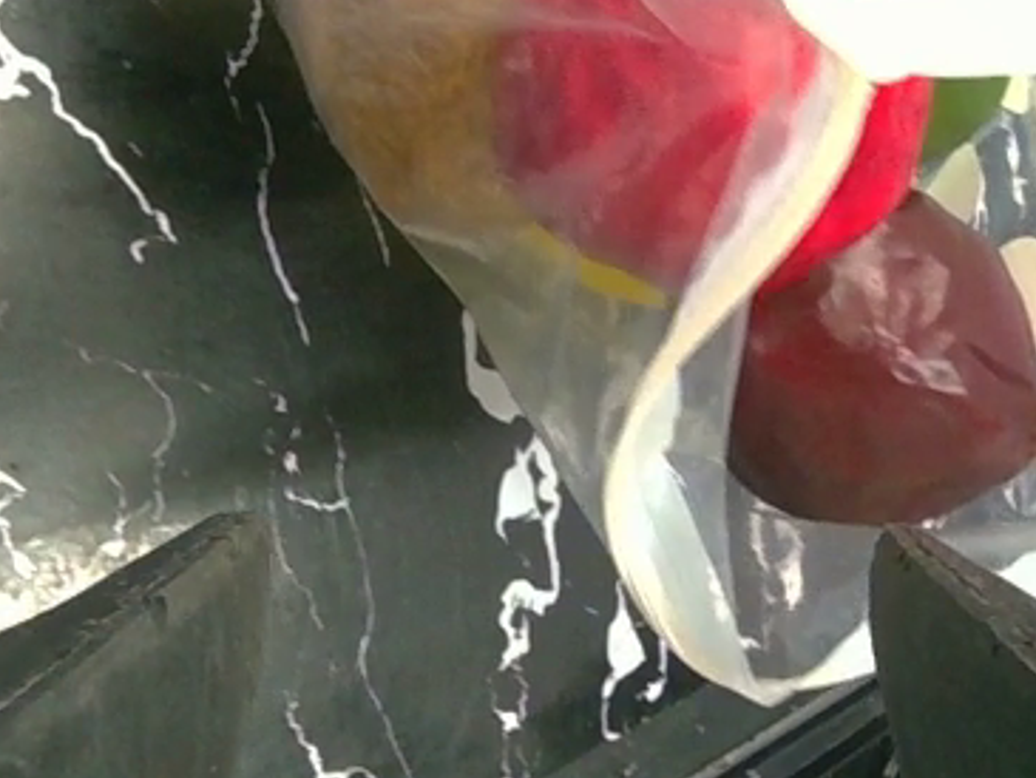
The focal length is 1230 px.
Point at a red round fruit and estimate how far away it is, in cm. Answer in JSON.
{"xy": [892, 415], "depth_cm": 20.9}
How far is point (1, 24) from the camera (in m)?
0.235
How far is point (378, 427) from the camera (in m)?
0.297
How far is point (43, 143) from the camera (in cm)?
24.1
